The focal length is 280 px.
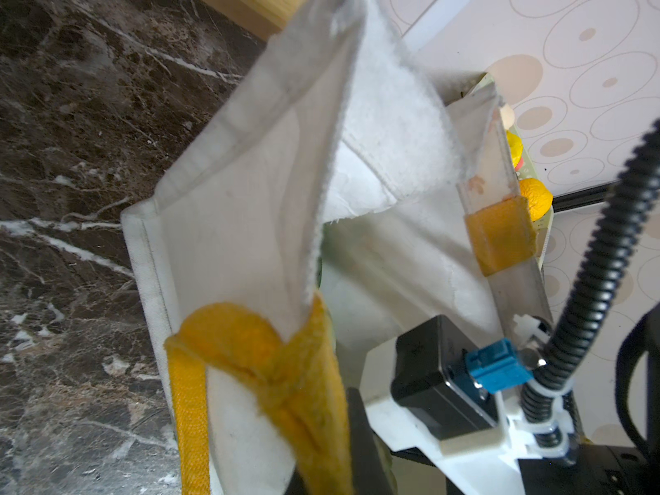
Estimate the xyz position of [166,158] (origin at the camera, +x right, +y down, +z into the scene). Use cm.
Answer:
(-14.8, -7.5, 25.3)

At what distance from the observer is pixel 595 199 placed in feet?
2.29

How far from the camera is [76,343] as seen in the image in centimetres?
20.1

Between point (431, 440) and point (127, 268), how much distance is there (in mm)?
240

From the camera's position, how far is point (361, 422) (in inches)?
2.94

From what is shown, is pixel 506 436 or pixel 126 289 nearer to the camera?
pixel 506 436

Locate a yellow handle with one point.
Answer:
[260, 356]

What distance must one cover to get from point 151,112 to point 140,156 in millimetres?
42

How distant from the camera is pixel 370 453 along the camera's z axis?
66 millimetres

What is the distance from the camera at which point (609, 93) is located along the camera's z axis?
477 millimetres

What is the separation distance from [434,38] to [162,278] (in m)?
0.50

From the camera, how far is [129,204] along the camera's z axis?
232 mm

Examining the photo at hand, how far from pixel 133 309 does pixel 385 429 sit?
21.2cm

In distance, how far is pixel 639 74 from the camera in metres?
0.44

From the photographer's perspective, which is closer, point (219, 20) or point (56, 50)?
point (56, 50)

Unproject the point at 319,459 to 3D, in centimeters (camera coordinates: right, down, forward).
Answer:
(-0.3, 4.6, 6.5)

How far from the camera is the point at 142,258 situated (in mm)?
224

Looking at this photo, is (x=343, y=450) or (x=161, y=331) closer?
(x=343, y=450)
